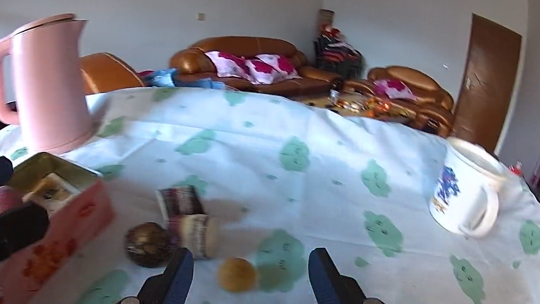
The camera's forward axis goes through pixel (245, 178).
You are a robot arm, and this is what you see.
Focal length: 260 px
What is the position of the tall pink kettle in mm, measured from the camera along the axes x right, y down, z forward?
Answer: [-314, -113, 314]
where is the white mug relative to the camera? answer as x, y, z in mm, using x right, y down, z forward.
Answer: [251, 17, 223]
